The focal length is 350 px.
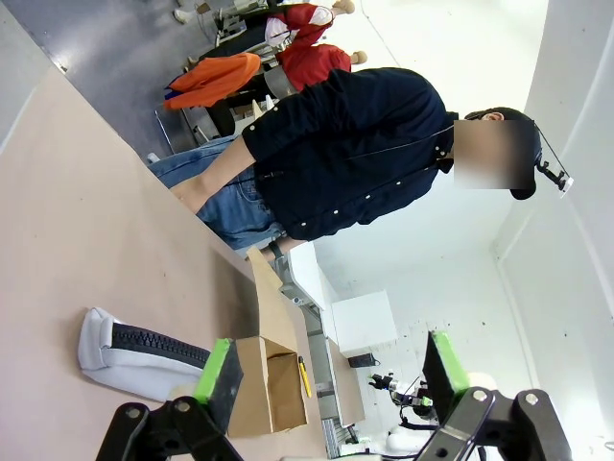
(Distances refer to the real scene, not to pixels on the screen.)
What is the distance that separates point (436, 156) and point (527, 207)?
7.232ft

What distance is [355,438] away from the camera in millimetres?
2133

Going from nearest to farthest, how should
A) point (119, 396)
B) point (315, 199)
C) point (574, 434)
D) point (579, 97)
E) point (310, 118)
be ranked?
point (119, 396)
point (310, 118)
point (315, 199)
point (579, 97)
point (574, 434)

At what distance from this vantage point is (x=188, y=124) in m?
2.327

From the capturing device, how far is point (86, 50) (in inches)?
51.25

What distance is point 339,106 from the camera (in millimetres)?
720

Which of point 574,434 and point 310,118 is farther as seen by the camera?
point 574,434

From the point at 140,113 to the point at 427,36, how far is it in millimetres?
2333

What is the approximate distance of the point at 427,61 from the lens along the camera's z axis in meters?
2.675

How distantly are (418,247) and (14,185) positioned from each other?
10.746ft

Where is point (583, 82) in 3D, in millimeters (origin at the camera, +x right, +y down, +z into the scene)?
(1510, -838, 1326)

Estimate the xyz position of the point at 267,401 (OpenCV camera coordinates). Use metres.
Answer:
(-0.070, 0.289, 0.557)

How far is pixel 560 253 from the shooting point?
2.106m

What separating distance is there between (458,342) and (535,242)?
1.293 meters

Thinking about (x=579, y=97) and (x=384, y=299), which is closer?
(x=579, y=97)

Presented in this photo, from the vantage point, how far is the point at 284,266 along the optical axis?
1.553 metres

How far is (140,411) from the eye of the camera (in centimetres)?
8.7

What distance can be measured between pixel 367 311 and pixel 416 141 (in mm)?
1827

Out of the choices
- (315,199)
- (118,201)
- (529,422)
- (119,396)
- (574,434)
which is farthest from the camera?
(574,434)

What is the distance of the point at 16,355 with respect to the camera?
0.224 metres

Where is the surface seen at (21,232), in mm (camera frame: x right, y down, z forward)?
(-290, -3, 268)

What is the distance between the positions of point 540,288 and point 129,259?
3.114 metres

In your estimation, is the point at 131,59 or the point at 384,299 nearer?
the point at 131,59
